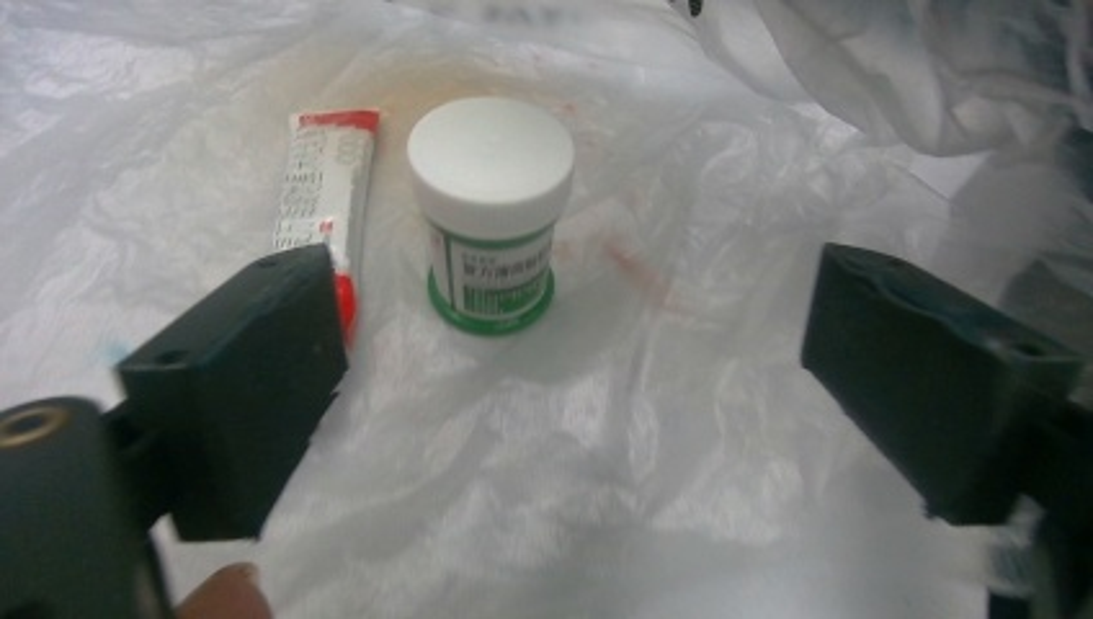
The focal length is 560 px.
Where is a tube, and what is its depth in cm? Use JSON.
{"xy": [320, 194], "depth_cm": 18.0}
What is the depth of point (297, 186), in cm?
18.2
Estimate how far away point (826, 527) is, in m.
0.141
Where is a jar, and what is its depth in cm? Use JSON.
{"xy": [493, 215], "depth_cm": 12.8}
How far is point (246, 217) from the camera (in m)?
0.181
